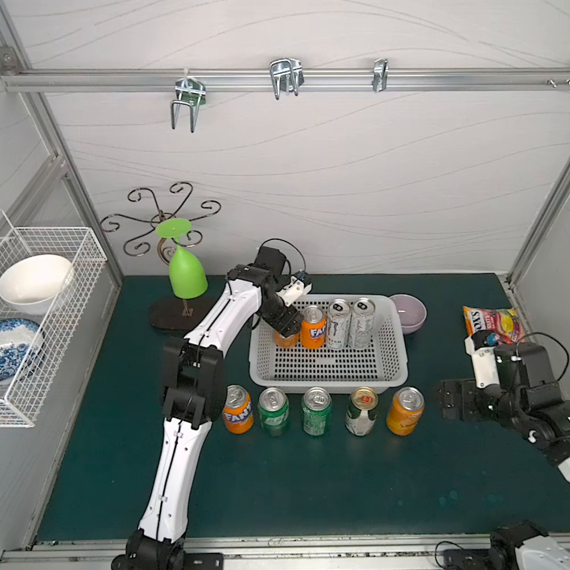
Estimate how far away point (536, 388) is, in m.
0.556
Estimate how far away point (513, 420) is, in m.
0.552
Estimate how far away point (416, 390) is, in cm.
87.8
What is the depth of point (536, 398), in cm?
55.6
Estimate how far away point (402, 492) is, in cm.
84.9
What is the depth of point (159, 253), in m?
0.984
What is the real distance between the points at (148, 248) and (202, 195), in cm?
28.7
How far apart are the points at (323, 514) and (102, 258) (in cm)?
67.3
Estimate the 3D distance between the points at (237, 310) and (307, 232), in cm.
51.3
